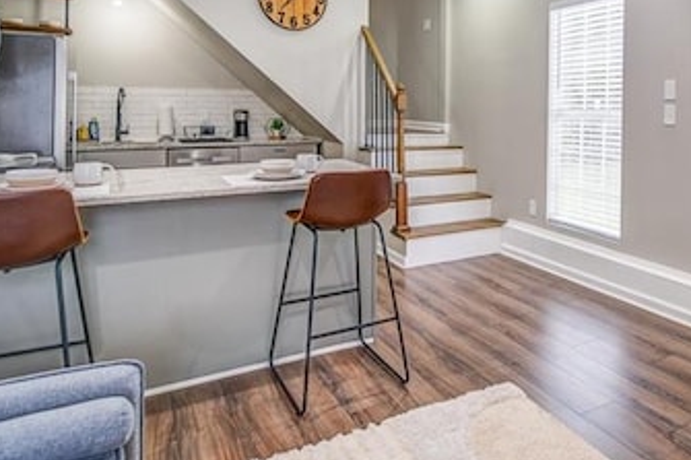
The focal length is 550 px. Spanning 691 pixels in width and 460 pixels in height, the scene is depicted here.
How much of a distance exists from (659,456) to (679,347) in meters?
1.08

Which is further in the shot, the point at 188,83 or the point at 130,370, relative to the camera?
the point at 188,83

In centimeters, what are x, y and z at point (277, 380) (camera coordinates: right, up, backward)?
(-31, -68, -273)

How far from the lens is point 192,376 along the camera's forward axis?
8.92ft

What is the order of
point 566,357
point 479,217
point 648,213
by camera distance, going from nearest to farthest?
point 566,357 → point 648,213 → point 479,217

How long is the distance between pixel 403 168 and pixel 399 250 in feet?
2.26

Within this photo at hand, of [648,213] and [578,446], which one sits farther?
[648,213]

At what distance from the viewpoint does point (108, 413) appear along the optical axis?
1.43 m

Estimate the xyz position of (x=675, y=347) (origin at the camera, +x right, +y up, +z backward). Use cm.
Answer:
(178, -62, -293)

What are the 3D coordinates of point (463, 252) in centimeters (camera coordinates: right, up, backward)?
(100, -17, -461)

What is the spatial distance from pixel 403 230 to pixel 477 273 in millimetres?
683

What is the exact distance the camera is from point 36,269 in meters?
2.32

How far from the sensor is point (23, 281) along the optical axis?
90.6 inches

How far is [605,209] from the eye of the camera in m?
3.83

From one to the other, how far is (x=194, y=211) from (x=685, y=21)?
301 centimetres

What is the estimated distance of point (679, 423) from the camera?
2.28 m

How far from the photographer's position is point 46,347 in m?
2.32

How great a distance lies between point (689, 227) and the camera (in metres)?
3.23

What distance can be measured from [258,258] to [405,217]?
6.58ft

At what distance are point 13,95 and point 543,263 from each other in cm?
421

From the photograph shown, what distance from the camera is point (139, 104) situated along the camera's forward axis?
534 centimetres

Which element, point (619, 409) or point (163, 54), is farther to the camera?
point (163, 54)

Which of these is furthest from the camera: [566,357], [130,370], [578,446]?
[566,357]
